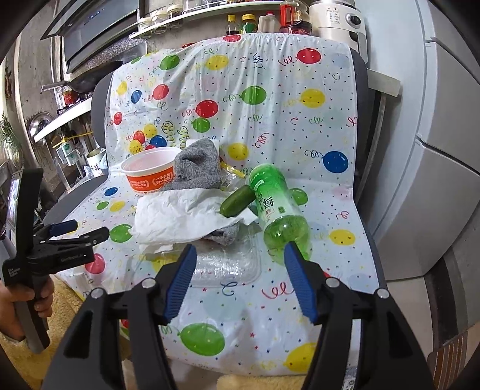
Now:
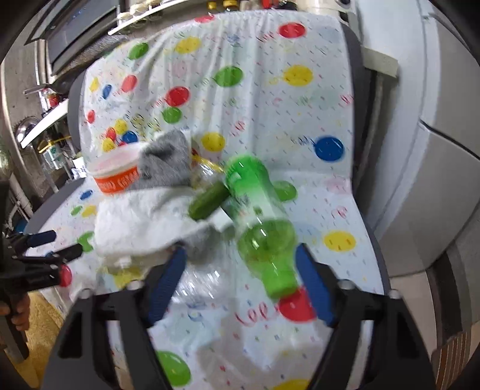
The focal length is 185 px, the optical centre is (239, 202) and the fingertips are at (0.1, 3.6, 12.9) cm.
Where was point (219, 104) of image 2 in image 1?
[244, 119]
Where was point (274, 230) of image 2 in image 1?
[292, 226]
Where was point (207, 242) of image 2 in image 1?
[238, 234]
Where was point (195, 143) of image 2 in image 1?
[222, 151]
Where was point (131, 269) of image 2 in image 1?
[171, 256]
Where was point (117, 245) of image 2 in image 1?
[160, 234]
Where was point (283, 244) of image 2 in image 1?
[299, 236]
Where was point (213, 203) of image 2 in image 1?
[242, 203]
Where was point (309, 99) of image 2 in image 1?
[321, 119]
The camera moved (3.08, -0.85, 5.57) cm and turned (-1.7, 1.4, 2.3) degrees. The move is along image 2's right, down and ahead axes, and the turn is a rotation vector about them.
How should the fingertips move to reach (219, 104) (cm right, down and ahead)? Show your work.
Match in image 1: (244, 119)
Lens distortion: too large to triangulate
Depth ≈ 29.4 cm
Right of the camera ≈ -3.6 cm
Down from the camera ≈ -17.3 cm
Offset = (right, down, depth) - fingertips = (-3.6, -17.3, 29.4) - (0.1, 3.6, 12.9) = (-3.7, -20.9, 16.5) cm
Between the fingers? no
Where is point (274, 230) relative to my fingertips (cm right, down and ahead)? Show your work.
Match in image 1: (292, 226)
Lens distortion: too large to triangulate
Depth ≈ 17.7 cm
Right of the camera = (x - centre x) × depth / focal length = (274 - 239) × 17.7 / 185 = 3.3 cm
Down from the camera = (y - centre y) × depth / focal length = (230 - 202) × 17.7 / 185 = 2.7 cm
Offset = (right, down, depth) - fingertips = (3.3, 2.7, 17.7) - (0.1, 3.6, 12.9) = (3.2, -0.9, 4.8) cm
Between the fingers? no
